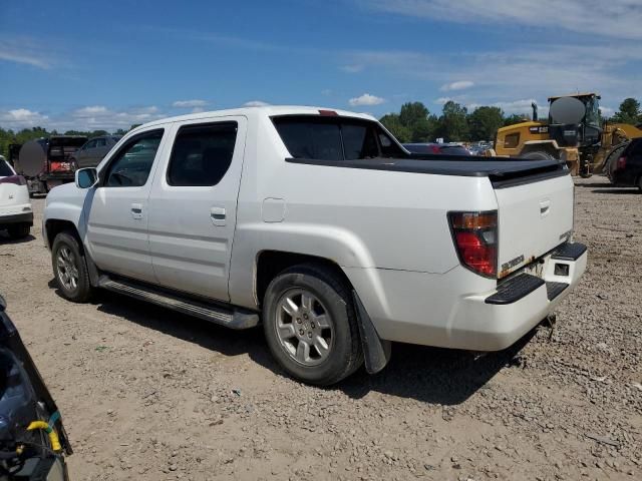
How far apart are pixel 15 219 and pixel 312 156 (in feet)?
26.7

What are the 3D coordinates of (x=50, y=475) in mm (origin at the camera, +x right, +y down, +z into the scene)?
(-973, 847, 1999)

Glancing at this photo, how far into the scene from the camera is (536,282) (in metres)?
3.33

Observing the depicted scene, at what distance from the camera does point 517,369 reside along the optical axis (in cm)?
393

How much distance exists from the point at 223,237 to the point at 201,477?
172cm

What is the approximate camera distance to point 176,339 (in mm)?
4836

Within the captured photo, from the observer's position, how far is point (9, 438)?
2.02m

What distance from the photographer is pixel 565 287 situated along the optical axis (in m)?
3.80

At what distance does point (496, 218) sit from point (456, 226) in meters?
0.22

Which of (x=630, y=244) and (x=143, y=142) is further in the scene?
(x=630, y=244)

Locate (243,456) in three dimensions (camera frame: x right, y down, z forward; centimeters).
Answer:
(-43, 118, 304)

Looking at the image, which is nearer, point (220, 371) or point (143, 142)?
point (220, 371)

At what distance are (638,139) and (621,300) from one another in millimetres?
11196

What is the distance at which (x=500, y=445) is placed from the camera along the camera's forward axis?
3.02 m

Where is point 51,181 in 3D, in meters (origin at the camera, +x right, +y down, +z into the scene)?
(-9.40, -2.05, 19.38)

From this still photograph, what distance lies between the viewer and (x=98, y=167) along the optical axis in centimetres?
539

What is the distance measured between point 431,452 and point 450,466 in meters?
0.15

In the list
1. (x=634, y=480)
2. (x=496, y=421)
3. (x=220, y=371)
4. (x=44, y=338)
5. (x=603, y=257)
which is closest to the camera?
(x=634, y=480)

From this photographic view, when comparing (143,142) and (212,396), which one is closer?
(212,396)

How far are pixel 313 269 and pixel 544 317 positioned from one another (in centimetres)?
149

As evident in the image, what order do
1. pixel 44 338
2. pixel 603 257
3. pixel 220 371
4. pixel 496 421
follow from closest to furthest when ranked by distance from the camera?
pixel 496 421 < pixel 220 371 < pixel 44 338 < pixel 603 257

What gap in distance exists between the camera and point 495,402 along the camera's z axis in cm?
348

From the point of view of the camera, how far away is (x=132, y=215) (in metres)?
4.87
